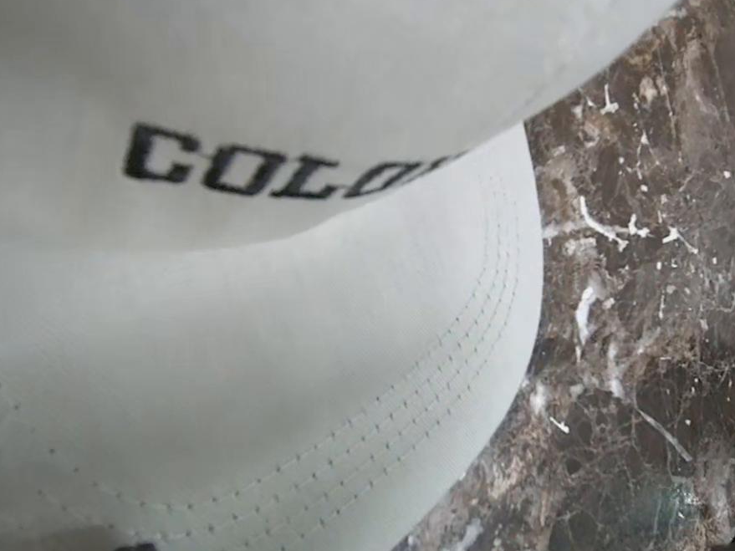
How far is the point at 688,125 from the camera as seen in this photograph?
0.25 meters

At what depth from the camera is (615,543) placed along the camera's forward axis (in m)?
0.19

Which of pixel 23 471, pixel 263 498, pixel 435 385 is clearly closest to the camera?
pixel 23 471

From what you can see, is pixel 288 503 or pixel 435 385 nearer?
pixel 288 503

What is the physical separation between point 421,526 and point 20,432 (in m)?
0.09

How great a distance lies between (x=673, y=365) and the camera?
22.4cm

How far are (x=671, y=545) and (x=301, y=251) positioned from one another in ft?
0.61

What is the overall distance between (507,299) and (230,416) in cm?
8.7

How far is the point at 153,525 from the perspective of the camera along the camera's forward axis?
109 millimetres

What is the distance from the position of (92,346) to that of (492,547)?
11.7 centimetres

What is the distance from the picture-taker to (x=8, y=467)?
0.10 m

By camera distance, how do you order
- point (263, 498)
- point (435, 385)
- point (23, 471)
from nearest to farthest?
point (23, 471) → point (263, 498) → point (435, 385)

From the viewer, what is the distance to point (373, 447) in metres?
0.14

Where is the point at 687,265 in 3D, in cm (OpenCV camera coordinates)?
(14.5, -0.4, 23.8)

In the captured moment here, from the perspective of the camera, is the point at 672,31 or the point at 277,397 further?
the point at 672,31

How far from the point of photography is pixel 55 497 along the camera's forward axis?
3.99 inches

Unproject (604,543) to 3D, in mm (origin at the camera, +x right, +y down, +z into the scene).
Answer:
(82, 86, 188)

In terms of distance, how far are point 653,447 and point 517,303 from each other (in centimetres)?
9.4

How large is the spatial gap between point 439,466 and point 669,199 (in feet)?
0.54

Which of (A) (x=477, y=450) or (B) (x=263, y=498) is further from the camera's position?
(A) (x=477, y=450)

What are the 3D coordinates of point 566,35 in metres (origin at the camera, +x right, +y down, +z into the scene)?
(0.022, -0.024, 0.057)

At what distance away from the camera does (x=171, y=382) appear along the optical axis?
112mm

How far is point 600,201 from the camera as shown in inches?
8.09
